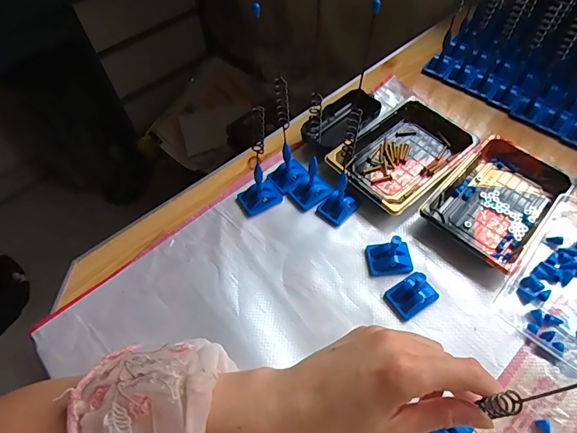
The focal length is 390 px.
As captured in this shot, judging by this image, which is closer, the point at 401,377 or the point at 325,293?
the point at 401,377

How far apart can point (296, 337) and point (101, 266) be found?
0.219 m

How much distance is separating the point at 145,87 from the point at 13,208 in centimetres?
72.0

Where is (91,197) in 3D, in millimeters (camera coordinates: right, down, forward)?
(-742, -71, 1516)

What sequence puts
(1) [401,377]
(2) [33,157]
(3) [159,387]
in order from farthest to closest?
(2) [33,157] > (3) [159,387] > (1) [401,377]

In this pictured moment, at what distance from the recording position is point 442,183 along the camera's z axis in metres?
0.436

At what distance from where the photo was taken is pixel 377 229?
0.432 m

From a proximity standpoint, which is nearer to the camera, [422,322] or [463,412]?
[463,412]

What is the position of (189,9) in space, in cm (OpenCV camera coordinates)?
(-26.3, -55.1, 105.7)

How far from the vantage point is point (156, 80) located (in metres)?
1.110

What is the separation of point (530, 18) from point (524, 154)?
192mm

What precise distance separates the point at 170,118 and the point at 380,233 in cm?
89.4

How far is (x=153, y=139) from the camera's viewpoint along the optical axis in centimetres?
114.4

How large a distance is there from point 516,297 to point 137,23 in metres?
1.012

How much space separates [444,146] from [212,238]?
0.309 meters

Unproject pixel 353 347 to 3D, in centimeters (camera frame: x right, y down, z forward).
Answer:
(4.3, 8.5, 25.4)

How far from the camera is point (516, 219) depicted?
42.7cm

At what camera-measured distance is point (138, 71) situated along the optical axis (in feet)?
3.489

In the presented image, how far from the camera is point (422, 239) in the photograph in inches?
16.62

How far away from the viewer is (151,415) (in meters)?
0.250

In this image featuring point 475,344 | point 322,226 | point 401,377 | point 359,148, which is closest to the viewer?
point 401,377

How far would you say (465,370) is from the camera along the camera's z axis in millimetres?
226

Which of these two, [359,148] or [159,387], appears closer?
[159,387]
